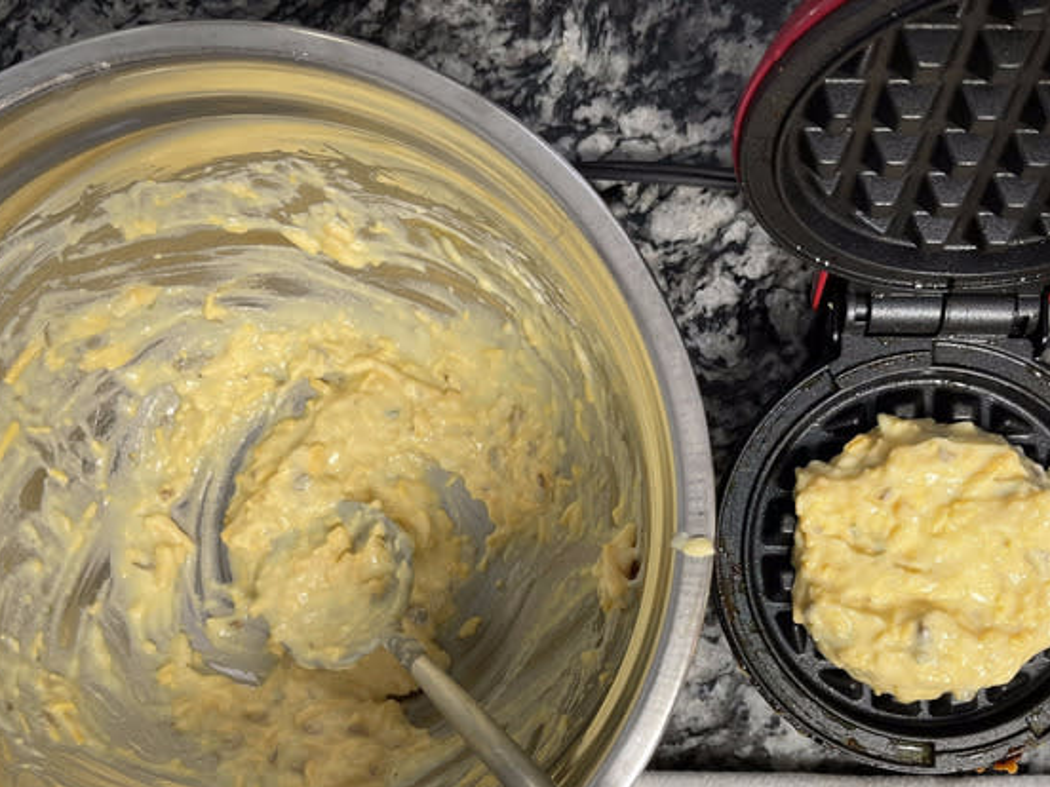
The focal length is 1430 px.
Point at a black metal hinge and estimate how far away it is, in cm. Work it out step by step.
Position in the image: (933, 320)
Edges: (828, 320), (1047, 320)
Span in the image = 1047 − 828 = 219 px
Actual span ≈ 6.3 cm
Distance = focal length × actual span ÷ span in the image = 1430 × 6.3 ÷ 219 = 41.1 cm
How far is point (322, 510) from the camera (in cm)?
43.5
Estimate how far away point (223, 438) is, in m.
0.446
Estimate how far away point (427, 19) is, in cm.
43.8
